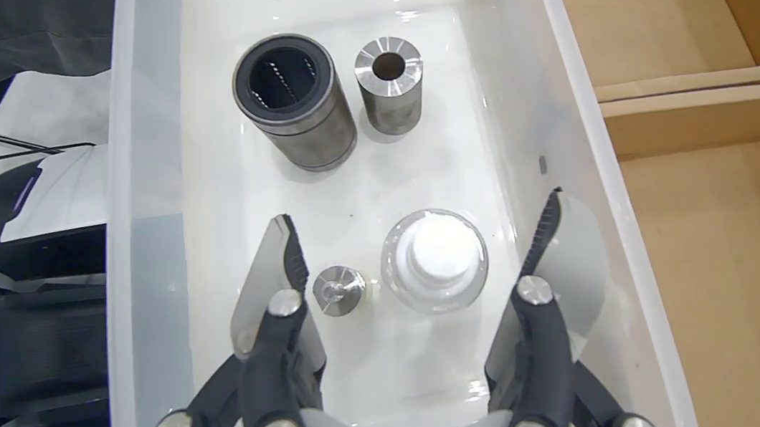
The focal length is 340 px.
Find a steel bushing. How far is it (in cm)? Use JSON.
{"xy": [390, 87], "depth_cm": 18.7}
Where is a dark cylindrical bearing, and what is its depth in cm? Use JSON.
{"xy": [294, 108], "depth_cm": 16.4}
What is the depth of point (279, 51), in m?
0.174
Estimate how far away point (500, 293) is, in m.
0.214
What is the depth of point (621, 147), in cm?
20.5
